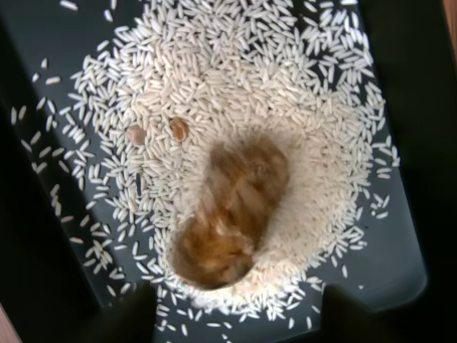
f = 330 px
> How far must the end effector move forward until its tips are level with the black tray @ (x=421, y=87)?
6.0 centimeters
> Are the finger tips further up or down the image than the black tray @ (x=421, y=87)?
Down
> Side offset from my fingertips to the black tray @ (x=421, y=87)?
Right: 7.2 centimeters
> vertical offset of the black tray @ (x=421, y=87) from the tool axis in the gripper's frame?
Up: 5.0 centimeters
